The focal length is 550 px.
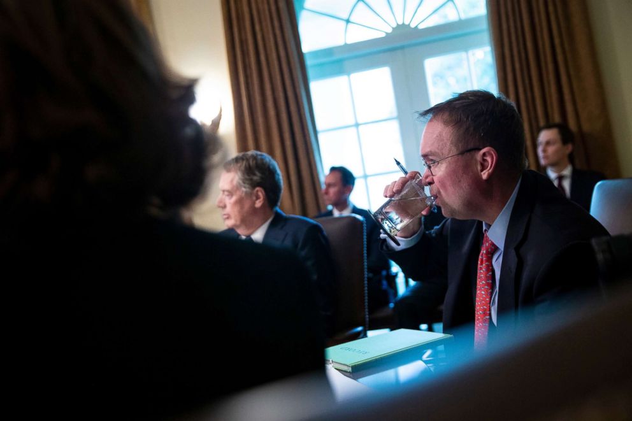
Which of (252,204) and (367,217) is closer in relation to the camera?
(252,204)

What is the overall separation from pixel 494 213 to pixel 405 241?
1.29 feet

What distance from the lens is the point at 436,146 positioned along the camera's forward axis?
1.71 m

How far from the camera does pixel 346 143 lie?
5.27 metres

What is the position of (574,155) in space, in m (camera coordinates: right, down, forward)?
(2.12, -0.45, 4.52)

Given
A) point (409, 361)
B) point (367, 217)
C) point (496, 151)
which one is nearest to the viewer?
point (409, 361)

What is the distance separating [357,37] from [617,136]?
7.87 feet

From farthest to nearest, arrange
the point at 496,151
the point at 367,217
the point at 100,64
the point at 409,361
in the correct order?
the point at 367,217 > the point at 496,151 > the point at 409,361 > the point at 100,64

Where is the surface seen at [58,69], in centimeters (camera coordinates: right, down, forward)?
(-24, -13, 51)

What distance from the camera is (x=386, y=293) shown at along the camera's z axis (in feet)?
11.5

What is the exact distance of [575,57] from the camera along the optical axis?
182 inches

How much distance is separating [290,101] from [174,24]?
1366mm

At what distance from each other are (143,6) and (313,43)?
157 cm

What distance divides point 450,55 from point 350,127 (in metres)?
1.12

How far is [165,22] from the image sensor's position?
517cm

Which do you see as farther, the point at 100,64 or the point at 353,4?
the point at 353,4

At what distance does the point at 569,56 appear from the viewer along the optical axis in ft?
15.1

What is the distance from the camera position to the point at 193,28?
5121 mm

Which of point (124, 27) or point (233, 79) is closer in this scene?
point (124, 27)

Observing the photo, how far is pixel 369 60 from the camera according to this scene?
5148 millimetres

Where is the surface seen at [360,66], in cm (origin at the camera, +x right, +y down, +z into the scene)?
(41, -135, 516)

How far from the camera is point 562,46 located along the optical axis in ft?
15.2

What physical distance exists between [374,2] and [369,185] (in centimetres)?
168
